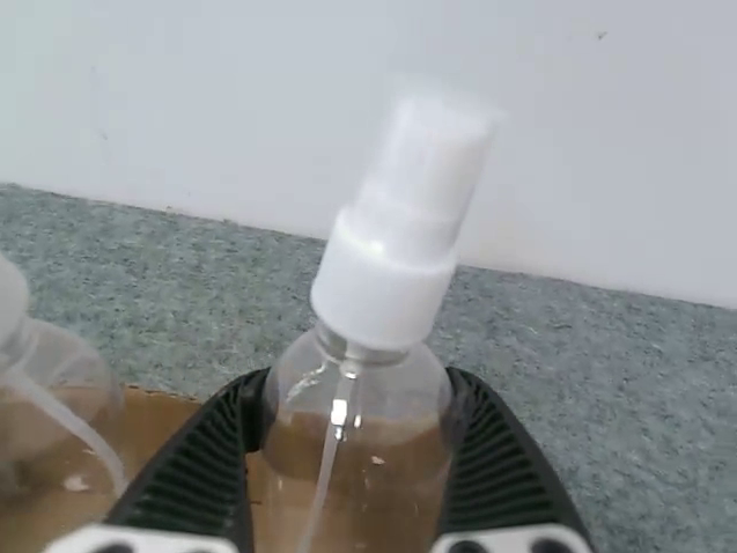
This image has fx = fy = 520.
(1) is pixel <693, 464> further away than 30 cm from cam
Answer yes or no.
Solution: no
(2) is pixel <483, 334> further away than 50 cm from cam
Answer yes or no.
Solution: no
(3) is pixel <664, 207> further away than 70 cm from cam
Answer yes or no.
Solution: no
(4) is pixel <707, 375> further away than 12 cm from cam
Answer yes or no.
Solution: yes
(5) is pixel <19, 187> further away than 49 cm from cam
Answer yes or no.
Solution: no
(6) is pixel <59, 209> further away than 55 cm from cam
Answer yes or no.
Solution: no
